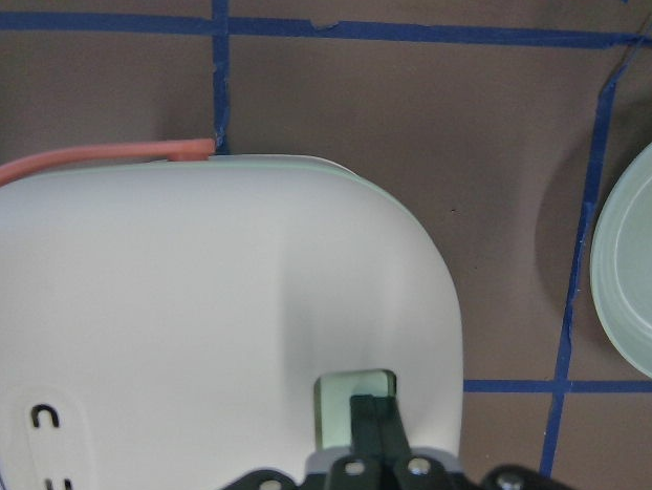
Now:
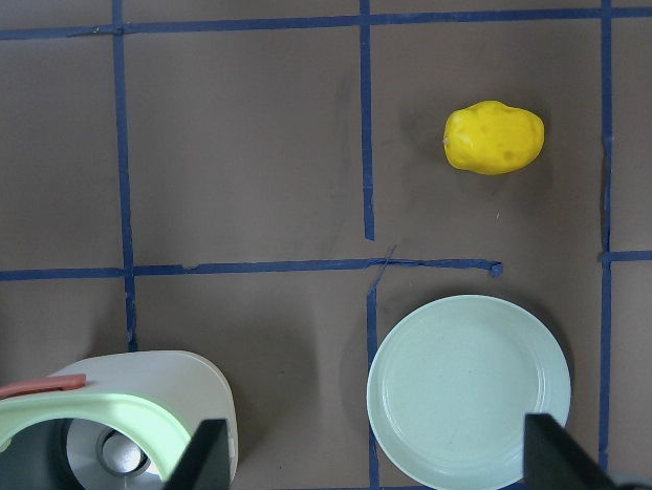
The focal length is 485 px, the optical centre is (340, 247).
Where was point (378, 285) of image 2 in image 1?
[621, 79]
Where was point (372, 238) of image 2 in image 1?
[625, 0]
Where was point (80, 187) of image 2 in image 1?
out of view
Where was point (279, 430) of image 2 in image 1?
hidden
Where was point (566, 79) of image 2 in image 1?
out of view
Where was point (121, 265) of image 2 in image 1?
[207, 14]
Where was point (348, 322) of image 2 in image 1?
[564, 136]
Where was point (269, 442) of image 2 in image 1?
hidden
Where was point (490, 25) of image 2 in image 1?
out of view
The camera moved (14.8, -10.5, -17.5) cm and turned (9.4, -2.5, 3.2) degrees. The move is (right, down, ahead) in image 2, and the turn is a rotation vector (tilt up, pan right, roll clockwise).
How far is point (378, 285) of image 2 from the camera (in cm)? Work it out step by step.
Same point in image 1: (621, 79)
Lens distortion: small
Without the rotation = (621, 79) rotated by (-9.4, 2.5, -3.2) degrees = (629, 145)
Shift in x = 629 - 378 = 251 px
Pixels from centre = 629 - 340 = 289 px
Depth = (focal length · move right - pixels from centre · move ahead) / shift = (485 · 14.8 - 289 · (-17.5)) / 251 = (7178 - (-5057.5)) / 251 = 12235.5 / 251 = 48.7 cm
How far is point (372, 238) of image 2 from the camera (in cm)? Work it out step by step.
Same point in image 1: (625, 0)
Lens distortion: small
Without the rotation = (625, 0) rotated by (-9.4, 2.5, -3.2) degrees = (622, 73)
Shift in x = 622 - 372 = 250 px
Pixels from centre = 622 - 340 = 282 px
Depth = (focal length · move right - pixels from centre · move ahead) / shift = (485 · 14.8 - 282 · (-17.5)) / 250 = (7178 - (-4935)) / 250 = 12113 / 250 = 48.5 cm
